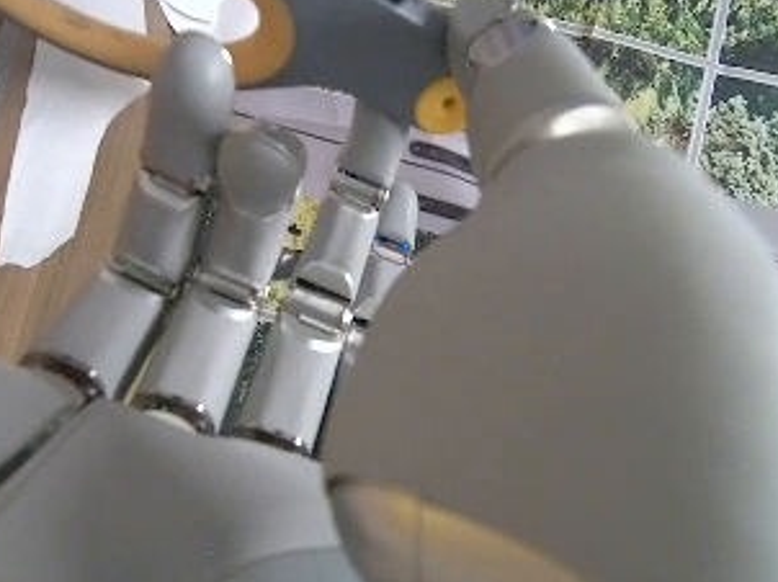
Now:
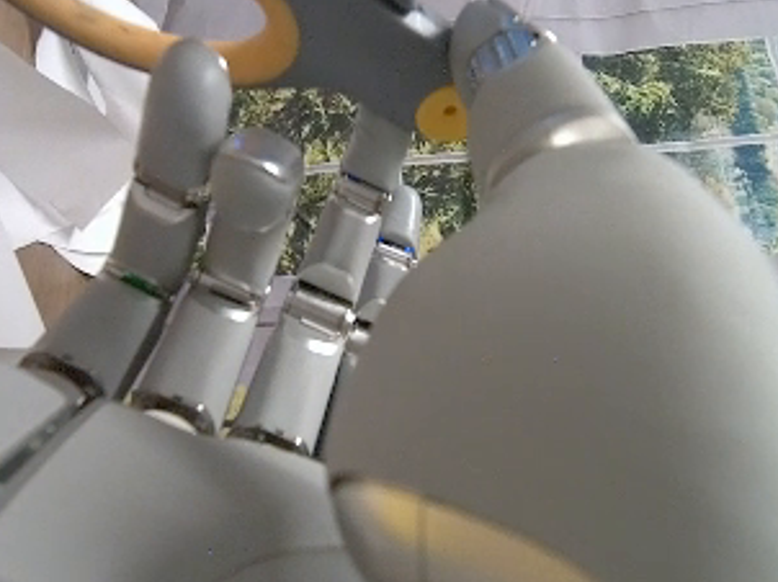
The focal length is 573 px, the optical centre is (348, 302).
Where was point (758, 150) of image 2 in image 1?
out of view
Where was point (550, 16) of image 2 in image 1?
out of view
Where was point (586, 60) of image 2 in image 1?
out of view
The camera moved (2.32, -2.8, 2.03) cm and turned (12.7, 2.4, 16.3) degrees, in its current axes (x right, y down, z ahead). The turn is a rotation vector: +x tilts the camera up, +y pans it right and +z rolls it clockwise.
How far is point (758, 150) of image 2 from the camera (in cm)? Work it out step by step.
Match in image 1: out of view, so can't triangulate
Depth ≈ 55.9 cm
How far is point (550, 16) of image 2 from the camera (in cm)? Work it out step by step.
Match in image 1: out of view, so can't triangulate
Depth ≈ 64.4 cm
